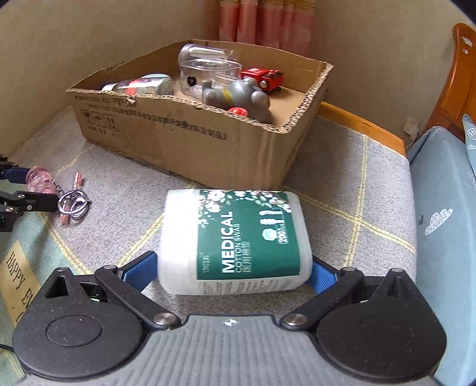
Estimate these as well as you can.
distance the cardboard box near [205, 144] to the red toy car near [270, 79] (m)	0.184
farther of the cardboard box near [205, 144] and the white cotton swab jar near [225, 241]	cardboard box
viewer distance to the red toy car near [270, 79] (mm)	262
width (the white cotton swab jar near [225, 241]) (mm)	81
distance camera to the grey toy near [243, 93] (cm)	19.2
